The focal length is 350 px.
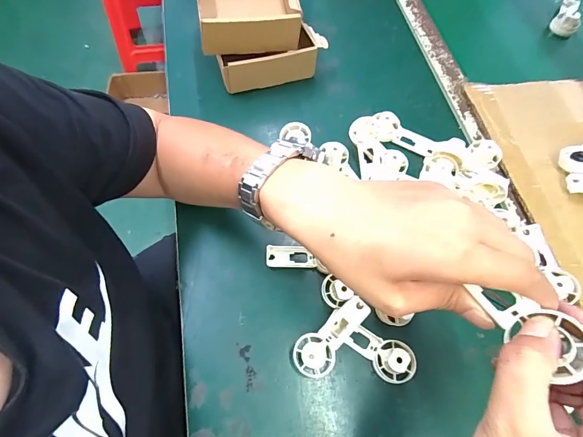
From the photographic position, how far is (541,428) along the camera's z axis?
0.565ft

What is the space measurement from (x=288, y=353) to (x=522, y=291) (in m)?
0.229

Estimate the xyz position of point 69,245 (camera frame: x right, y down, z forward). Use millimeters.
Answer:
(-175, 21, 260)

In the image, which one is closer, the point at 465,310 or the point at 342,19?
the point at 465,310

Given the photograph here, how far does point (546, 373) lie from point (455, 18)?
722 millimetres

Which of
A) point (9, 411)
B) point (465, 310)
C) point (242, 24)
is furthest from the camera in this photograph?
point (242, 24)

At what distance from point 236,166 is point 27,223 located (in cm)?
15.4

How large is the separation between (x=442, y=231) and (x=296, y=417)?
247mm

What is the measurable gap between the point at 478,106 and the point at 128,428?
1.882 ft

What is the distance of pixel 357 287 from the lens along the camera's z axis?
223 millimetres

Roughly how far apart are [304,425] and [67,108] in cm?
35.7

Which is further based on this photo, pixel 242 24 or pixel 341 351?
pixel 242 24

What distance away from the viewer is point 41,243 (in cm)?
23.0

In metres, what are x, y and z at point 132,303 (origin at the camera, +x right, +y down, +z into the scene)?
(-0.165, 0.088, 0.345)

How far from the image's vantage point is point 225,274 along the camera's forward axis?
39.3 centimetres

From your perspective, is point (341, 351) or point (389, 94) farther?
point (389, 94)

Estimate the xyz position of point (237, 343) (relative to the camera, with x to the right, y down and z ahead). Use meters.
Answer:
(-0.058, 0.133, 0.363)

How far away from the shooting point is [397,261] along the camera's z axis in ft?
0.671

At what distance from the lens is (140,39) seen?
1.528m

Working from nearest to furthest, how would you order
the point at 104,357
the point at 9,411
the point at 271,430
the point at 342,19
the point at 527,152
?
the point at 9,411 < the point at 104,357 < the point at 271,430 < the point at 527,152 < the point at 342,19

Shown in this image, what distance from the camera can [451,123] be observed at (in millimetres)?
503

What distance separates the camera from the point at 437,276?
198 mm

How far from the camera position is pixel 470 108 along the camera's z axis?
50.8 cm
